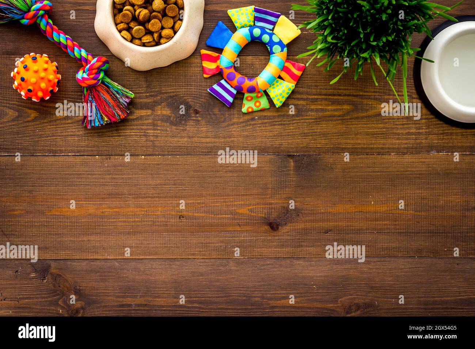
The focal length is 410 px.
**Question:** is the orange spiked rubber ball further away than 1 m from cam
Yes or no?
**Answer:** No.

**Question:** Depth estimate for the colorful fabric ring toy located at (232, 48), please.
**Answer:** About 0.541 m.

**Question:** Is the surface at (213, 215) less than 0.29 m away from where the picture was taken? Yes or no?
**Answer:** No.

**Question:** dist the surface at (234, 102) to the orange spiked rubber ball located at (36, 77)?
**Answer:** It's about 0.252 m.

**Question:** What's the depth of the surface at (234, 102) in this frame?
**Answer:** I'd estimate 0.558 m.

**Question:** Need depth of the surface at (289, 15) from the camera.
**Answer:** 0.554 m or so.

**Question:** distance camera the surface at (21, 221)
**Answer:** 0.558 m or so.

